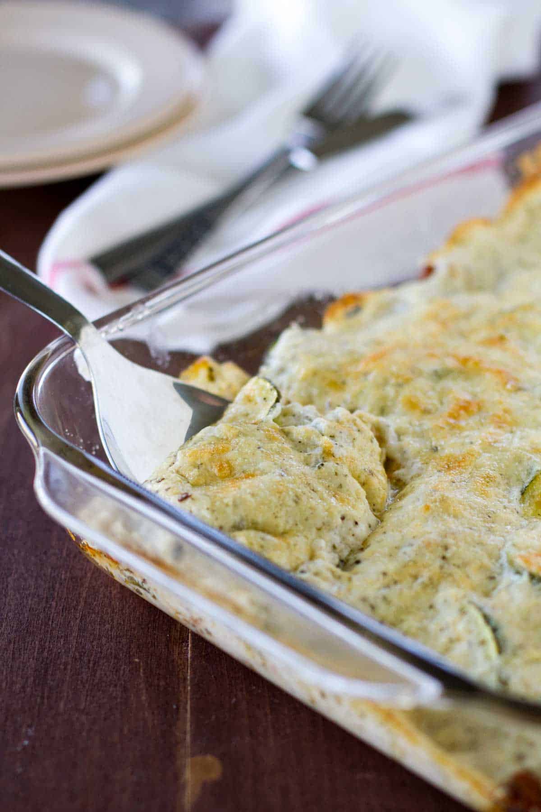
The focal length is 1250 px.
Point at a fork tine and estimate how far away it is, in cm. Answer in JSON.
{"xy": [331, 83], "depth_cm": 59.6}
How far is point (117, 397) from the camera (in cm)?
39.0
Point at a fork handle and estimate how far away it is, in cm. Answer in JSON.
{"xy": [185, 230], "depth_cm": 52.9}
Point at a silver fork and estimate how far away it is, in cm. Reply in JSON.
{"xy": [297, 153], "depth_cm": 56.0}
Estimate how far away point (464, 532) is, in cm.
36.6
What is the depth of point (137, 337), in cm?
41.2
